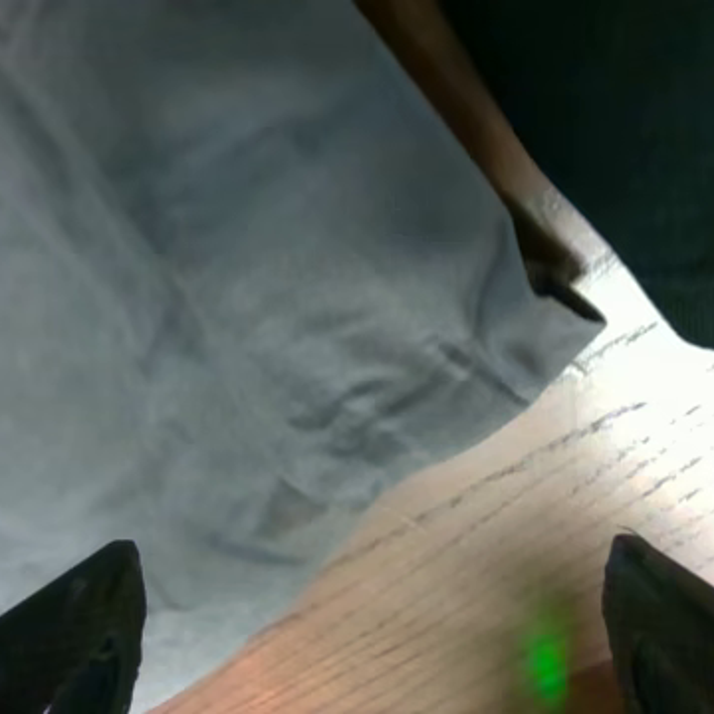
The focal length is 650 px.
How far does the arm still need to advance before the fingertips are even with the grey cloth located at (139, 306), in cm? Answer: About 6.0 centimetres.
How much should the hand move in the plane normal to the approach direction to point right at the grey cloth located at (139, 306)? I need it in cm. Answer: Move the gripper 5.0 centimetres to the left and 2.2 centimetres up.
